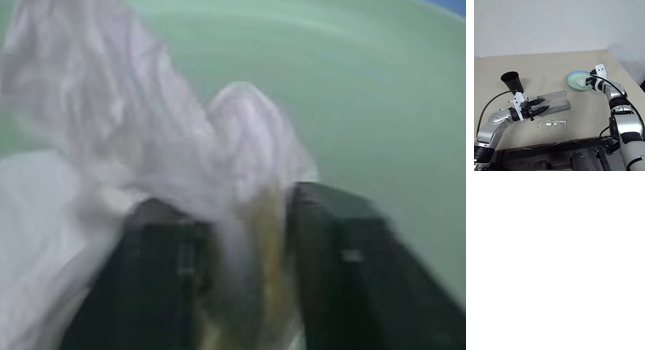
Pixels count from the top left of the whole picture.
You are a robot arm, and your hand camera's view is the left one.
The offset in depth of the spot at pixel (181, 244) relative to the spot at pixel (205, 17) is -143 millimeters.
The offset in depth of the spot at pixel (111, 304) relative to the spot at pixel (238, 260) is -28 millimeters.
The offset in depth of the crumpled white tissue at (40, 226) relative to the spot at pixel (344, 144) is -103 millimeters.
